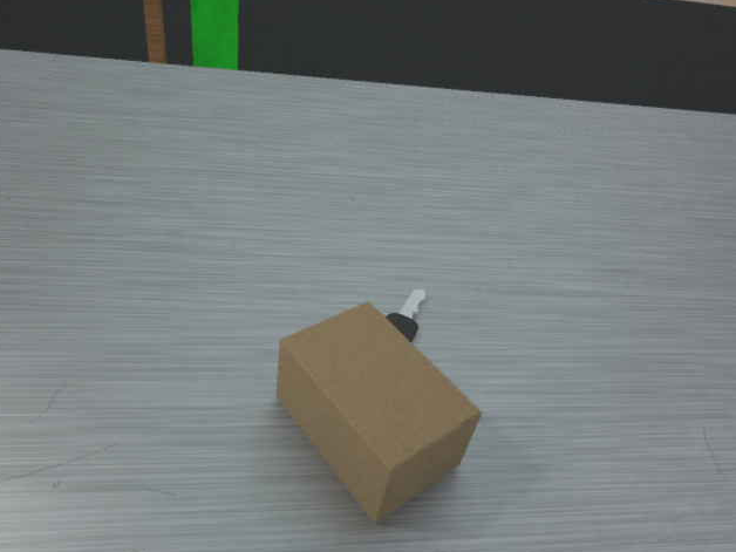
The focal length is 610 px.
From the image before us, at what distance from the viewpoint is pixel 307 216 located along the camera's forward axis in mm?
382

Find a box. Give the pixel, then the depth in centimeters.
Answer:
(374, 407), 22.9 centimeters

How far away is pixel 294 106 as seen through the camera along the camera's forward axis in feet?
1.625

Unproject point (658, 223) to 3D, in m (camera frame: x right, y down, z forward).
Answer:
(0.208, -0.038, 0.437)

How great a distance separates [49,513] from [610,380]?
0.848 ft

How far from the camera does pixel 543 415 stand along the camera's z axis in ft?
0.943

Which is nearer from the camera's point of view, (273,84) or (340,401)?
(340,401)

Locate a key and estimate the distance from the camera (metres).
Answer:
[407, 315], 0.322 metres

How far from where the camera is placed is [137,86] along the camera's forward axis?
48.3 centimetres

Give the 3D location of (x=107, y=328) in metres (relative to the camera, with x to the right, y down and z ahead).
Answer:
(-0.125, 0.025, 0.290)

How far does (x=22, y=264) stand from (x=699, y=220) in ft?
1.458

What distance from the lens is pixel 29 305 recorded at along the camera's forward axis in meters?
0.294

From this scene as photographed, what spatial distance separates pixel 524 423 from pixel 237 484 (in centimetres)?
13.2

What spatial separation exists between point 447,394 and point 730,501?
14.1 centimetres

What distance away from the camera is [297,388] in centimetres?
25.2

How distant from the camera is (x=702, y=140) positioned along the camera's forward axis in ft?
1.841

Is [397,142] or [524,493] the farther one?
[397,142]

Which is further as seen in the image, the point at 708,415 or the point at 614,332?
the point at 614,332

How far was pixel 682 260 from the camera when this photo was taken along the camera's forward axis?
0.404 meters
